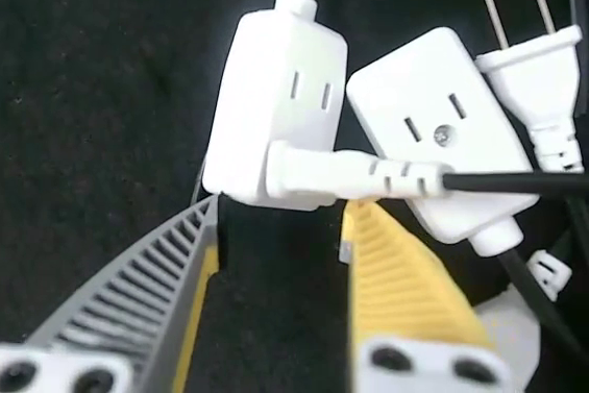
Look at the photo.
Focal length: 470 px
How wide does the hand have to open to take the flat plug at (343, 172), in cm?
1.1 centimetres.
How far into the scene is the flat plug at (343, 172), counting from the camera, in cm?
10.8 centimetres.
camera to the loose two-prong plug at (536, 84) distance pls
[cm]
12.6 centimetres.
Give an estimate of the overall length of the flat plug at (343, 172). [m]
0.041 metres.
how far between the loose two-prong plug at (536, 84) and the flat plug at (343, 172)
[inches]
2.4 inches.
